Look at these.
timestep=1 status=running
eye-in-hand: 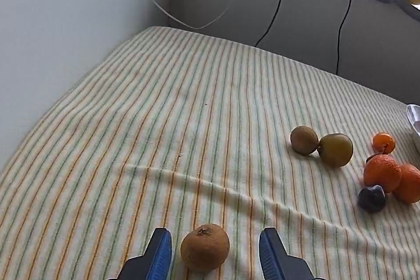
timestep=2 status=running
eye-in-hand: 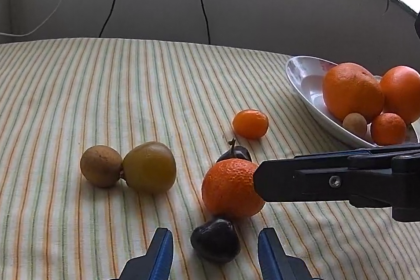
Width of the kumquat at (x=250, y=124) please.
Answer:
0.030 m
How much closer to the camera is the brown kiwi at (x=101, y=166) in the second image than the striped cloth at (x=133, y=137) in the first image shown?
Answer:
0.063 m
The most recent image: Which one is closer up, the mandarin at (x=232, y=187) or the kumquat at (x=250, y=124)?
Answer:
The mandarin
